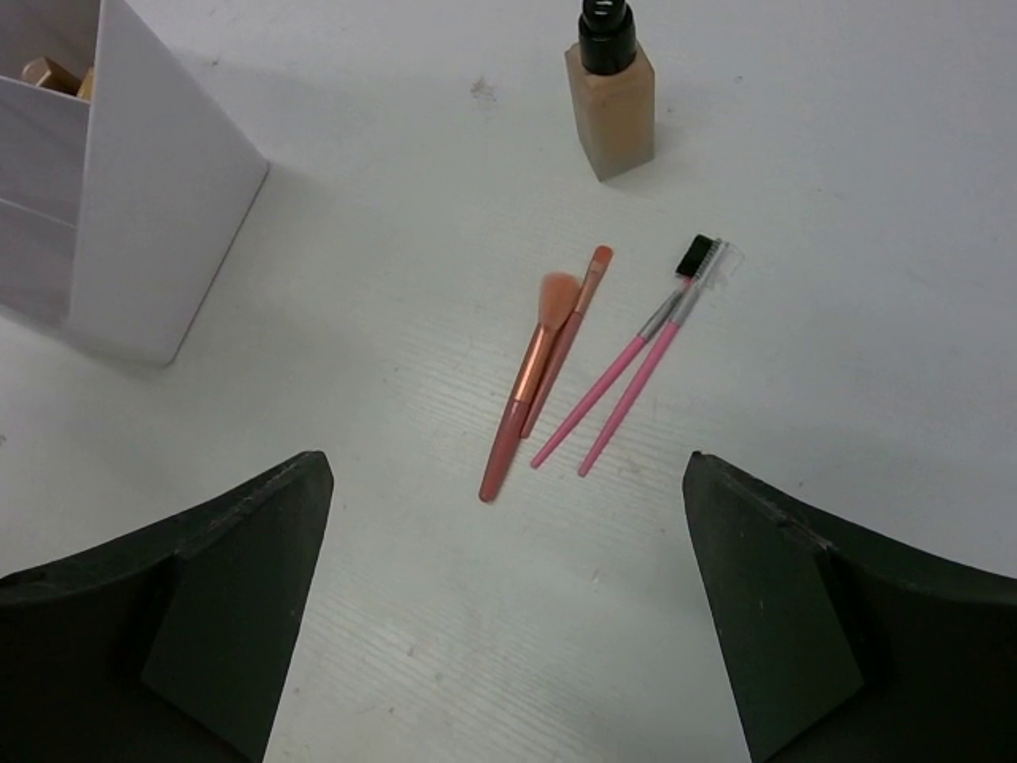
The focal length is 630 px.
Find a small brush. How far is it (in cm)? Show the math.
Location: (560, 286)
Edge pixels: (489, 501), (565, 274)
Size in pixels = sqrt((565 - 489)^2 + (501 - 274)^2) = 239 px
True size ≈ 11.6 cm
Depth = focal length * true size / size in pixels = 630 * 11.6 / 239 = 30.6 cm
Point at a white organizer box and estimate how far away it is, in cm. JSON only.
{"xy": [129, 189], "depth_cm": 29.2}
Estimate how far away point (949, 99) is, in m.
0.30
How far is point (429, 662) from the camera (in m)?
0.28
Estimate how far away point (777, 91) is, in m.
0.32
